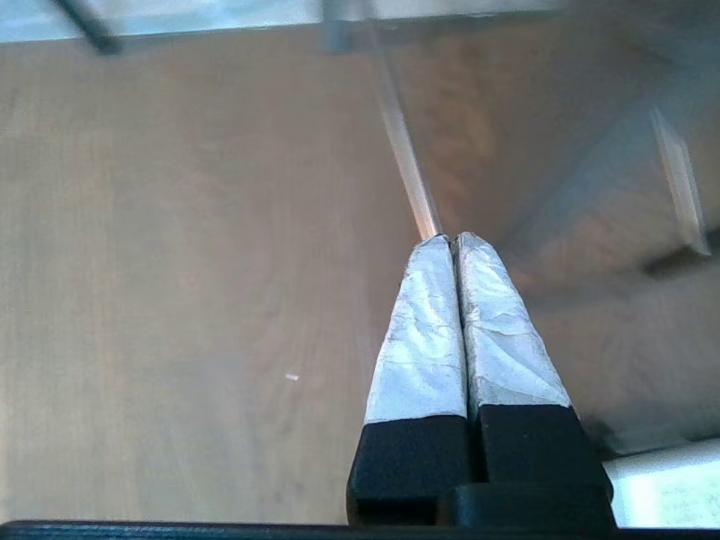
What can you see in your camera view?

Gripper fingers, a thin metallic rod, a brown surface, a tiny white scrap, a white object at the edge, and blurry grey shapes

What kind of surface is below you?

A brown, wood-look surface

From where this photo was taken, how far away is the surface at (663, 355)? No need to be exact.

588 mm

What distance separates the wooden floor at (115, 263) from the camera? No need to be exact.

591 mm

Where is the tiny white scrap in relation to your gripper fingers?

It is on the brown surface, to the left of the gripper fingers.

